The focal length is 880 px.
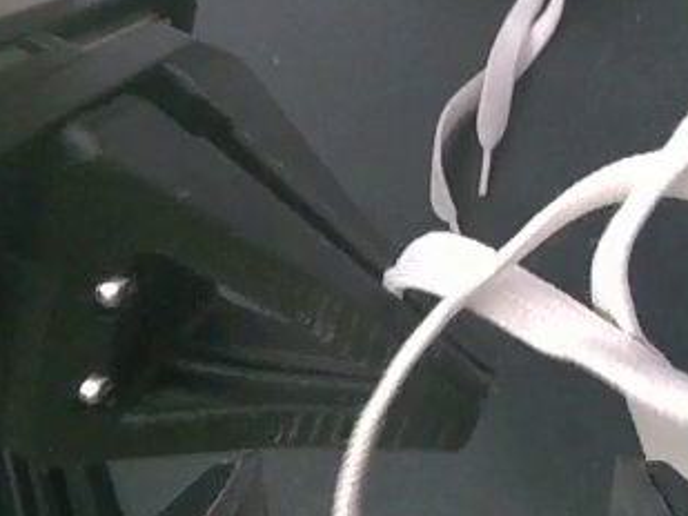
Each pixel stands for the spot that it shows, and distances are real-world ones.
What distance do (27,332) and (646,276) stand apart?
6.71 inches

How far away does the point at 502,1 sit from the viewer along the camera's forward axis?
33.9 centimetres

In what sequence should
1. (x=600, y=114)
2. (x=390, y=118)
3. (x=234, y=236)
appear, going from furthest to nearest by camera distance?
(x=390, y=118) → (x=600, y=114) → (x=234, y=236)

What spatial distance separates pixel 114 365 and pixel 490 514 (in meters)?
0.125

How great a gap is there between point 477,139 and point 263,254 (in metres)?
0.187

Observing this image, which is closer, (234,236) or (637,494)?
(637,494)

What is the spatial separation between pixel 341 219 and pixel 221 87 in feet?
0.104

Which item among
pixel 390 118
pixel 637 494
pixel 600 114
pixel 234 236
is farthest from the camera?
pixel 390 118

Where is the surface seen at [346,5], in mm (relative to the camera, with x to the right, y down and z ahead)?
(1, -116, 396)

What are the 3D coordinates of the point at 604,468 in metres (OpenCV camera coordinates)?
(0.067, 0.054, 0.223)

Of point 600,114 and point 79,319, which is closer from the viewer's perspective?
point 79,319

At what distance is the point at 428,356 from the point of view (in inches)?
5.66

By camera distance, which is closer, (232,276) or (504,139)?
(232,276)

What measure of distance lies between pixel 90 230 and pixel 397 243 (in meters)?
0.179

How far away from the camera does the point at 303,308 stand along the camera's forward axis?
14.0cm

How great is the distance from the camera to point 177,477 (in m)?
0.302

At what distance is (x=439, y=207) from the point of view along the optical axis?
0.296 meters

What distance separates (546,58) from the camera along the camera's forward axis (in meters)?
0.310

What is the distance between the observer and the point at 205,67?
0.155 metres

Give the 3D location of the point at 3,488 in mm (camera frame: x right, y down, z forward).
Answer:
(-125, 84, 336)

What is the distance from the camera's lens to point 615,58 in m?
0.293

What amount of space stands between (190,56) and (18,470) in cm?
23.5

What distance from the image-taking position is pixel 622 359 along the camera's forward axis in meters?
0.120
